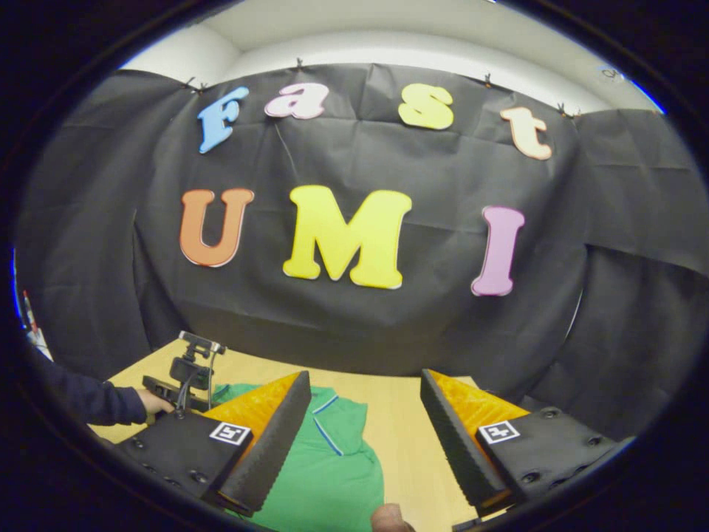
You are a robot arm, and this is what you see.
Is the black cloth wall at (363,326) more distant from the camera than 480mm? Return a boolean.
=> true
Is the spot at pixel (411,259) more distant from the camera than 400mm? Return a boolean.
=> true
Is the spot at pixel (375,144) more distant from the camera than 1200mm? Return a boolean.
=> false
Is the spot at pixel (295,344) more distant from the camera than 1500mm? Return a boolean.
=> false
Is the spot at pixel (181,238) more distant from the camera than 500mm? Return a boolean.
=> true
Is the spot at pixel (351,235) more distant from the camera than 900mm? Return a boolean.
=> false
